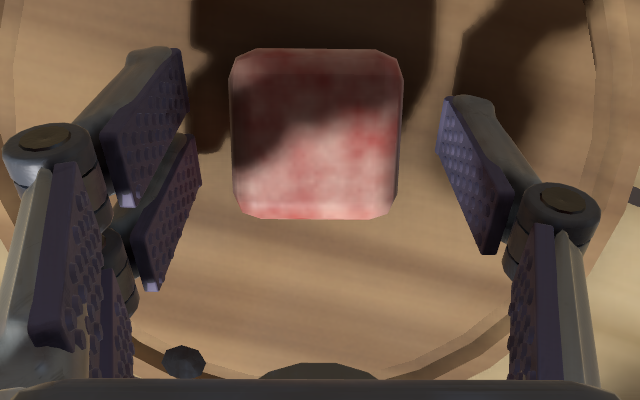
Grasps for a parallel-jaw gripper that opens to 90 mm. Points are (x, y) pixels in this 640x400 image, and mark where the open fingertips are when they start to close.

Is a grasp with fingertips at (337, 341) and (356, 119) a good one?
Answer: No

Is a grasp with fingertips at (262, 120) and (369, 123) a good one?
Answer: No

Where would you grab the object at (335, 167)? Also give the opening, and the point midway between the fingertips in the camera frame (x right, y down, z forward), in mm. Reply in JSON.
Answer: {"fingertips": [[205, 121], [425, 122]], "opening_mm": 67, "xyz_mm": [-1, -24, 149]}

